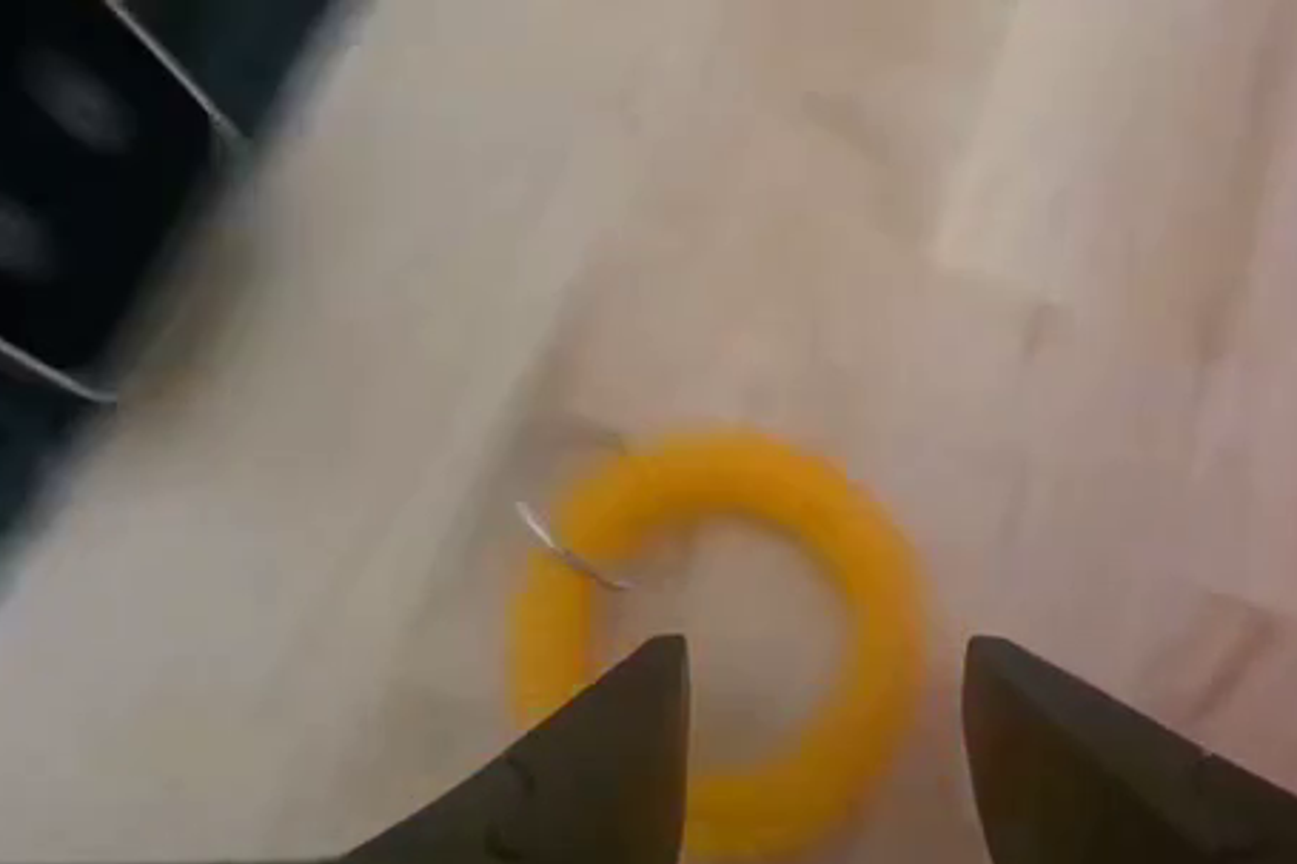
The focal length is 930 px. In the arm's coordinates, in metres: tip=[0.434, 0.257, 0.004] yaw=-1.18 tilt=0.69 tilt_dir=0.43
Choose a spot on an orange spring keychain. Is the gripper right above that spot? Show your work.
Orange spring keychain: at (711, 643)
Going straight down, the gripper lands at: (833, 684)
Offset right in the image ≈ -0.015 m
Offset up in the image ≈ 0.005 m
Image right, in the arm's axes = (cos(yaw), sin(yaw)) = (cos(-1.18), sin(-1.18)) = (0.381, -0.925)
Image up, in the arm's axes = (-sin(yaw), cos(yaw)) = (0.925, 0.381)
Move = offset right * image right + offset up * image up = -0.015 * (0.381, -0.925) + 0.005 * (0.925, 0.381) = (-0.001, 0.016) m
New position = tip + move = (0.434, 0.257) + (-0.001, 0.016) = (0.433, 0.273) m
Length of the move = sqrt((-0.001)^2 + 0.016^2) = 0.016 m
Lined up (within 0.02 m)? 0.016 < 0.02, so yes
